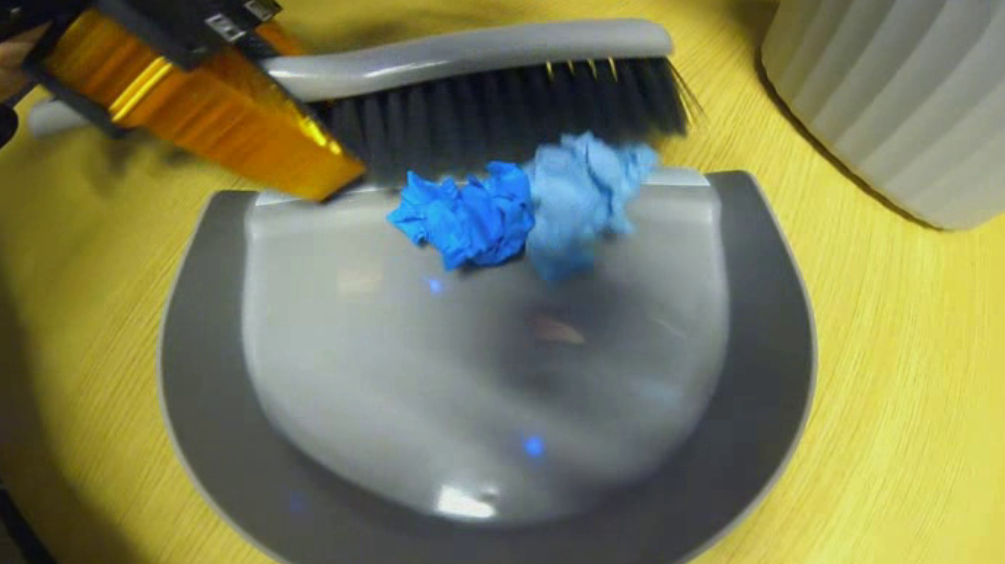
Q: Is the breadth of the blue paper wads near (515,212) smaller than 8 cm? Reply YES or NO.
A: YES
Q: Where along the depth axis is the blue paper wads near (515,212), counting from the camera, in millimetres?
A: ~166 mm
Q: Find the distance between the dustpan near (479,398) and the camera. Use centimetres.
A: ~16.7 cm
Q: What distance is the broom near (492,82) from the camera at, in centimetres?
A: ~15.0 cm
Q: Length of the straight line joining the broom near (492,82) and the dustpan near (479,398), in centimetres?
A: ~13.6 cm
